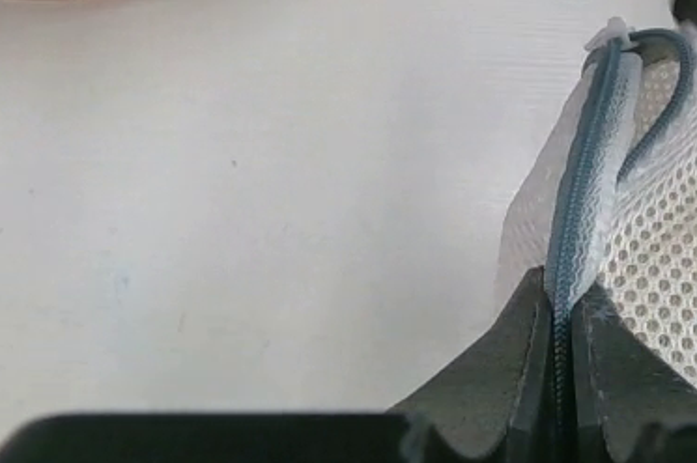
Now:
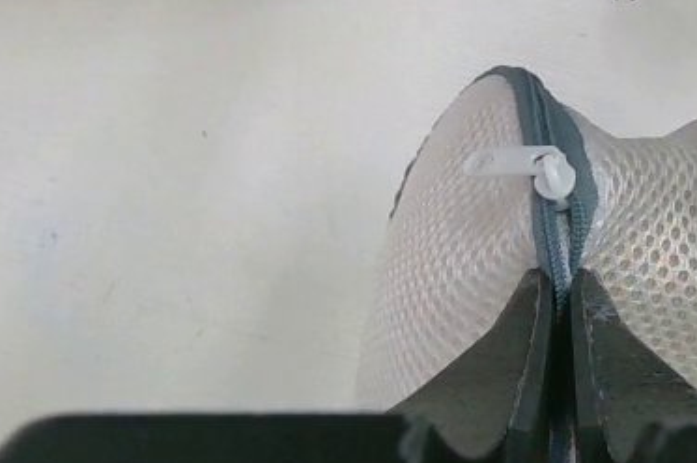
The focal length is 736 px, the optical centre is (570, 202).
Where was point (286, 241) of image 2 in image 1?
[329, 248]
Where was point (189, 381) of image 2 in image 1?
[270, 388]
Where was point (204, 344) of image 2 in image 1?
[276, 353]
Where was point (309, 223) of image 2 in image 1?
[345, 227]
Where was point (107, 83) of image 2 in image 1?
[139, 133]
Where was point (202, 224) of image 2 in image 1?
[251, 247]
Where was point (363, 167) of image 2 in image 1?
[384, 166]
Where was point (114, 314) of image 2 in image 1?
[193, 341]
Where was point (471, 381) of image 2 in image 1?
on the gripper
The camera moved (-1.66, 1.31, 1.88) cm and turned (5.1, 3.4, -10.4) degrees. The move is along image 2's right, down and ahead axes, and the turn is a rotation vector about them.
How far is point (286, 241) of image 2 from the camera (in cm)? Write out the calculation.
In image 1: (329, 248)
Lens distortion: small
With the camera's turn undone = (329, 248) rotated by (-5.1, -3.4, 10.4) degrees = (267, 266)
Shift in y = 266 - 241 = 25 px
Pixels from centre = 266 - 202 = 64 px
Depth = (focal length * move down - pixels from centre * move ahead) / shift = (736 * 1.31 - 64 * 1.88) / 25 = (964.16 - 120.32) / 25 = 843.84 / 25 = 33.8 cm
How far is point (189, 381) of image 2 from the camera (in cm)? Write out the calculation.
In image 1: (270, 388)
Lens distortion: small
With the camera's turn undone = (270, 388) rotated by (-5.1, -3.4, 10.4) degrees = (173, 400)
Shift in y = 400 - 381 = 19 px
Pixels from centre = 400 - 202 = 198 px
Depth = (focal length * move down - pixels from centre * move ahead) / shift = (736 * 1.31 - 198 * 1.88) / 19 = (964.16 - 372.24) / 19 = 591.92 / 19 = 31.2 cm
